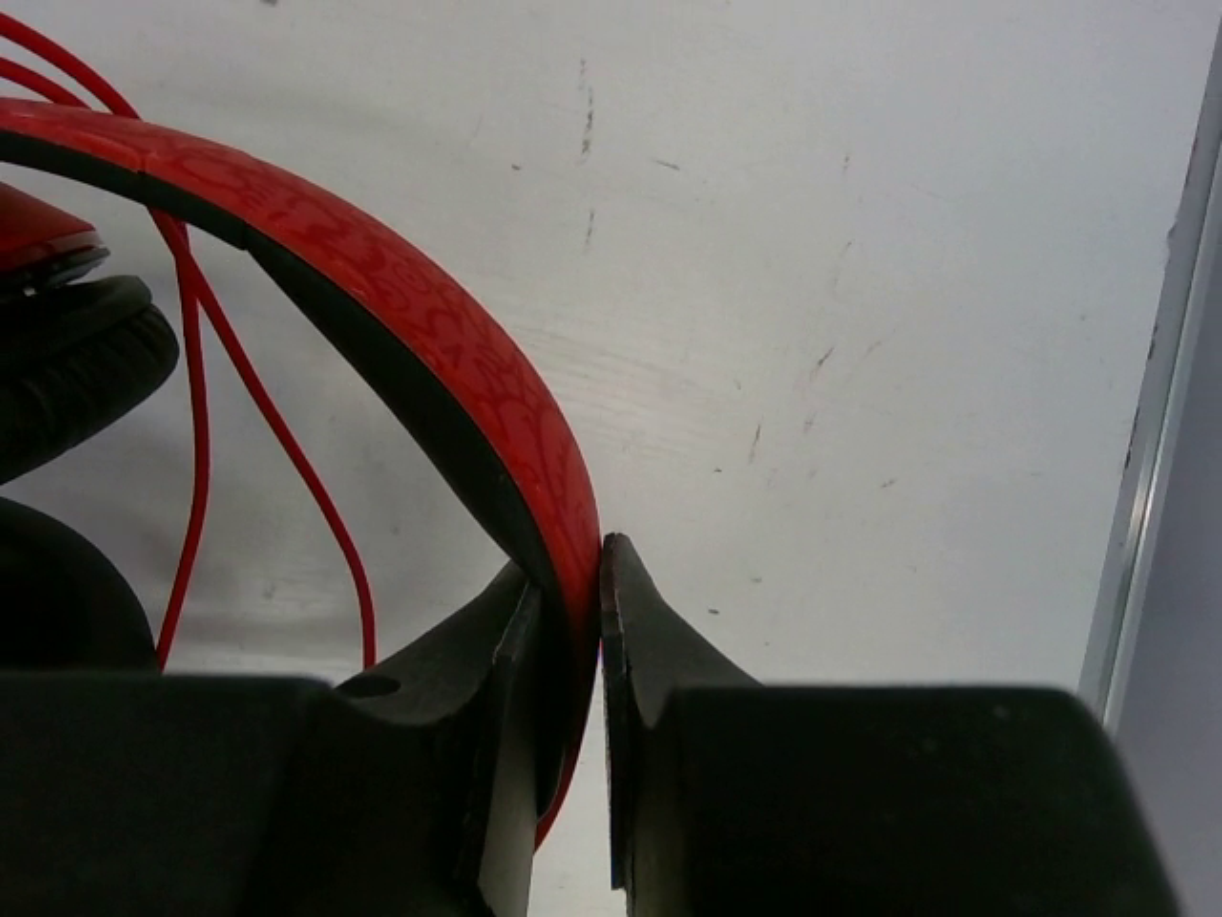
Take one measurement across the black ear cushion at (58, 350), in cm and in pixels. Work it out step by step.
Real size ≈ 2.3 cm
Edge pixels: (32, 297), (98, 430)
Size in the image = √((98 − 32)² + (430 − 297)²) = 148 px
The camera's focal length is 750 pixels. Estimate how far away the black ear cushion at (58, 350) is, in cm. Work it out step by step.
Depth = focal length × real size / size in the image = 750 × 2.3 / 148 = 11.7 cm
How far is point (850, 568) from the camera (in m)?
0.315
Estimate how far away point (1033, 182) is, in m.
0.321
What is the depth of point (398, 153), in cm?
25.6
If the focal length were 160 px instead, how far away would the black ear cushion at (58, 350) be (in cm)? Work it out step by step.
Depth = focal length × real size / size in the image = 160 × 2.3 / 148 = 2.5 cm
